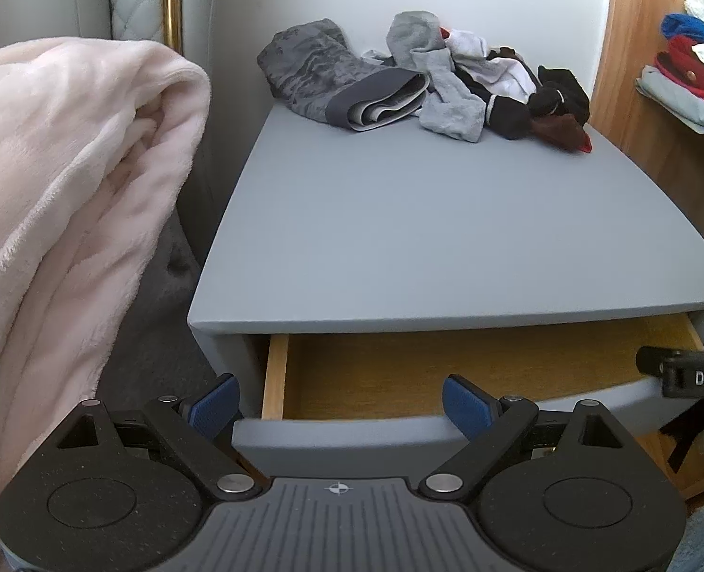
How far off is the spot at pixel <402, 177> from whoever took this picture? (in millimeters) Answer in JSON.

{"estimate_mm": 270}

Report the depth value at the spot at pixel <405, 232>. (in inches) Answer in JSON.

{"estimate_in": 8.9}

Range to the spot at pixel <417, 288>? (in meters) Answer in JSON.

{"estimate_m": 0.196}

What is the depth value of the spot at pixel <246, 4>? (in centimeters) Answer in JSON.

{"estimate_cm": 32.2}

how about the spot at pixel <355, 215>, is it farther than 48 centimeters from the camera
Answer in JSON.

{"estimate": false}

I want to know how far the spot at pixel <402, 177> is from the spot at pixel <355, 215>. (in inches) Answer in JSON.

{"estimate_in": 2.4}

